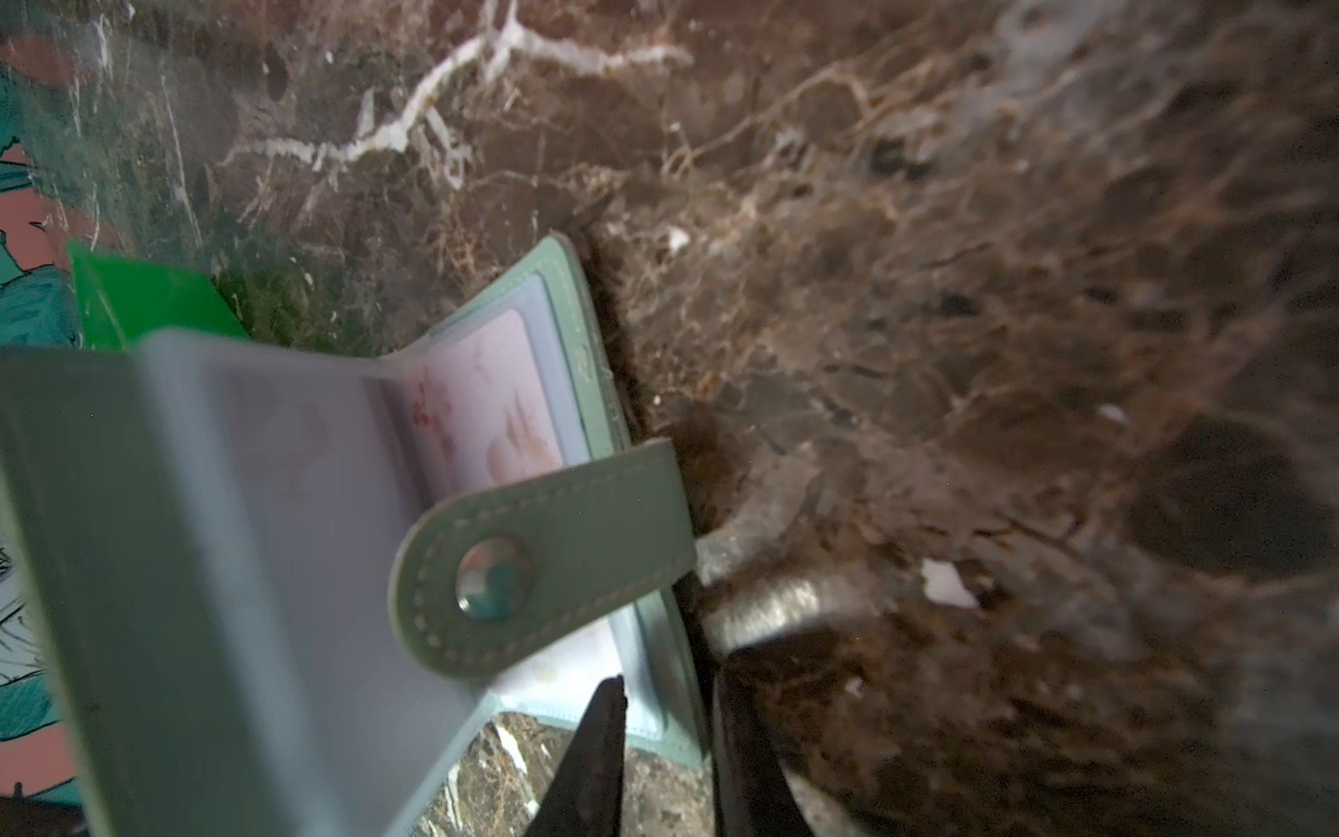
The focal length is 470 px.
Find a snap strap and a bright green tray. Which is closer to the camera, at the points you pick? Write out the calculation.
Snap strap: at (542, 559), depth ≈ 7.0 cm
Bright green tray: at (145, 297), depth ≈ 19.6 cm
Compare the depths: 7.0 < 19.6
Answer: snap strap
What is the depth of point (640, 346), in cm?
9.3
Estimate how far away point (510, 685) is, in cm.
13.5
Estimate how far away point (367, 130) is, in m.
0.13
